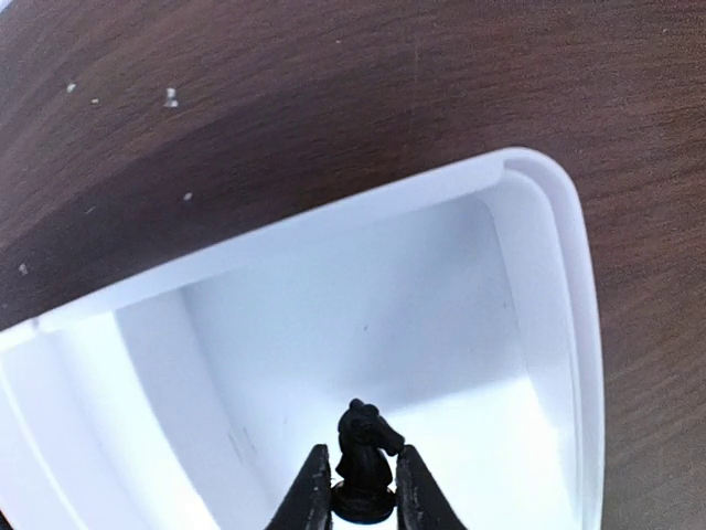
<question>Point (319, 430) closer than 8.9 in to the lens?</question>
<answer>yes</answer>
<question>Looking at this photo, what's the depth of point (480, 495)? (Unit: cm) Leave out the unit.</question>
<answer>11.1</answer>
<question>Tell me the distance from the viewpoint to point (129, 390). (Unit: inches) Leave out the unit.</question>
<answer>4.8</answer>
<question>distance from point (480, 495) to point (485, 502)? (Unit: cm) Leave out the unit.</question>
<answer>0.5</answer>
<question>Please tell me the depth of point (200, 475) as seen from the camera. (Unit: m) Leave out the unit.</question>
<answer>0.122</answer>
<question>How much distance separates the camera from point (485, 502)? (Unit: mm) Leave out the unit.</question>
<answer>111</answer>
